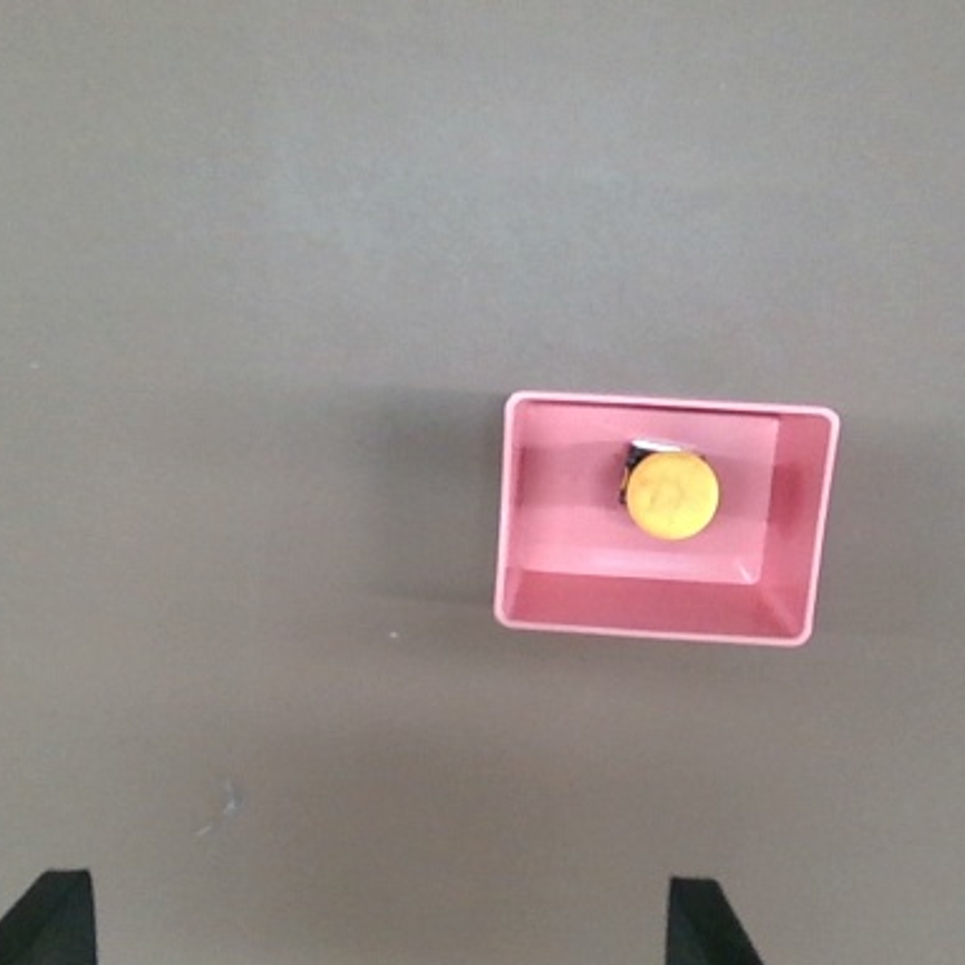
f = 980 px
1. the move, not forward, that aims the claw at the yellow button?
Right: 10.5cm, up: 5.3cm.
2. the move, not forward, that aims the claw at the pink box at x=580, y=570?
Right: 8.0cm, up: 0.7cm.
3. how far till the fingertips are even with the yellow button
About 26.1cm.
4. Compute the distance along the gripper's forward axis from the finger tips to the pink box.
About 35.0cm.
